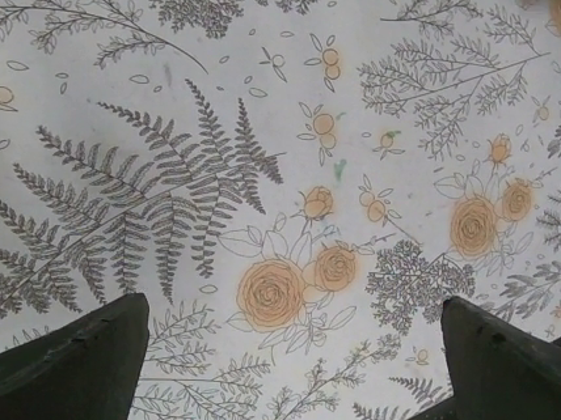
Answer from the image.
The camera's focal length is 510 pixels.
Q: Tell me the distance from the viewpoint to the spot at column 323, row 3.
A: About 28.4 cm
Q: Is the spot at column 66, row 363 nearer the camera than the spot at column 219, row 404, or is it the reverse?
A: The spot at column 66, row 363
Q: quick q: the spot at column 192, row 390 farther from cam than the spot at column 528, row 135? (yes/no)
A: No
